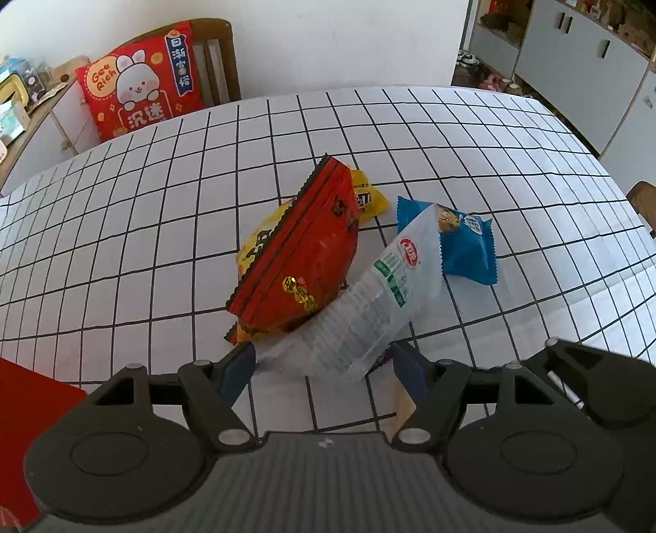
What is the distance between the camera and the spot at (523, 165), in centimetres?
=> It's 28.9 cm away.
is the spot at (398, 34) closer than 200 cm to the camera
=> Yes
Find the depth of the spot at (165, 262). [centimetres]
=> Around 23.2 cm.
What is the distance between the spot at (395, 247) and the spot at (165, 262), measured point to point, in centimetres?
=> I get 18.5 cm.
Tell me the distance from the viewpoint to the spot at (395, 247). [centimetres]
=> Looks like 16.2 cm.
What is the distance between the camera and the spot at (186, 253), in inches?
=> About 9.3 in.
